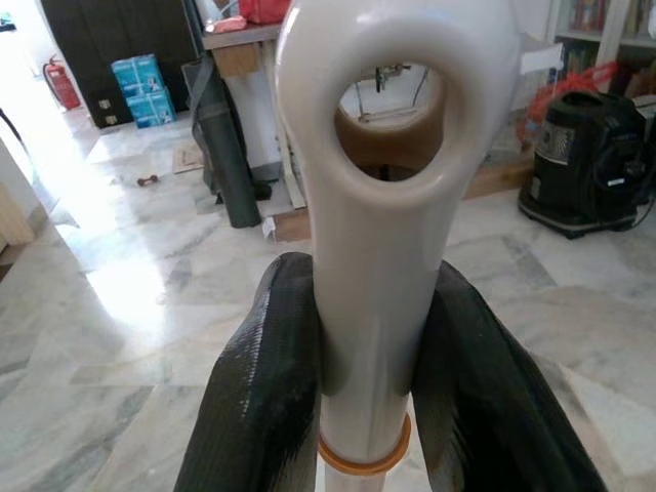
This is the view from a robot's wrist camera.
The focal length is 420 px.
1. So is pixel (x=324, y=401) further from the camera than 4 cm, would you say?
yes
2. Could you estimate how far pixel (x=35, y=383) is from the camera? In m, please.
1.141 m from the camera.
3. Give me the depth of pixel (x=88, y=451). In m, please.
Around 0.953 m.
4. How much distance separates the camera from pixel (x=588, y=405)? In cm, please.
Its depth is about 90.6 cm.
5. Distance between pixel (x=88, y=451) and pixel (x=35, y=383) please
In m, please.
It's about 0.332 m.
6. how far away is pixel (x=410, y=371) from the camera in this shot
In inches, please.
About 3.2 in.
